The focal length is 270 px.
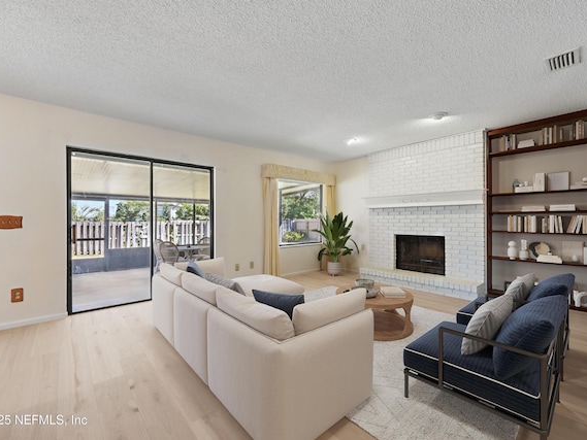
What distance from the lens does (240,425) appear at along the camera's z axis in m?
1.62

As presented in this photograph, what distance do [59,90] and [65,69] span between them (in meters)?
0.59

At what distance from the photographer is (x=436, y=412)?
1689 millimetres

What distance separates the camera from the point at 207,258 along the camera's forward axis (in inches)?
192

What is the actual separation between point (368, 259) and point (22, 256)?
5478 millimetres

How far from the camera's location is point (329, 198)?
6584mm

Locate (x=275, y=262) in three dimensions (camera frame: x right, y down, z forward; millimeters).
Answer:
(-338, 846, 5509)

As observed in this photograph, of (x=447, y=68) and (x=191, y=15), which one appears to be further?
(x=447, y=68)

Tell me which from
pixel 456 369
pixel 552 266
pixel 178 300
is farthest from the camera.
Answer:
pixel 552 266

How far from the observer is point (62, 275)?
354cm

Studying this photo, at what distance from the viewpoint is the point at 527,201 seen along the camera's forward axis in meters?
4.05

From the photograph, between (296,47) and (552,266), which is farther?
(552,266)

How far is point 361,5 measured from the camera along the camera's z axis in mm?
1787

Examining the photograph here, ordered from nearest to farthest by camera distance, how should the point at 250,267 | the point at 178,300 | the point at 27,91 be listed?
the point at 178,300 < the point at 27,91 < the point at 250,267

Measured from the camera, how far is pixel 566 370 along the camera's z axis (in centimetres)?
219

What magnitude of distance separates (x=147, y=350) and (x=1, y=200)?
2456 mm

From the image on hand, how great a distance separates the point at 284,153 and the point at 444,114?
3103mm

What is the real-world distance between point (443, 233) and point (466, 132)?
1.72 meters

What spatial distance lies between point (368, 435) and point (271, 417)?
2.10 feet

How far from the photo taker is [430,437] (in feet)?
4.93

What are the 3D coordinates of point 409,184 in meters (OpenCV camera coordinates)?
(2.22, -0.67, 5.17)

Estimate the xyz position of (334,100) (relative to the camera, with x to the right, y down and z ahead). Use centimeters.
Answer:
(49, -140, 318)

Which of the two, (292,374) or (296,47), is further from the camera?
(296,47)
